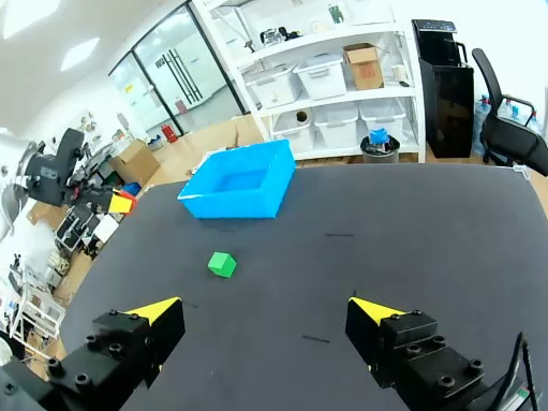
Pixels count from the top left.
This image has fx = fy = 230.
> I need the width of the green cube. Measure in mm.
44 mm.
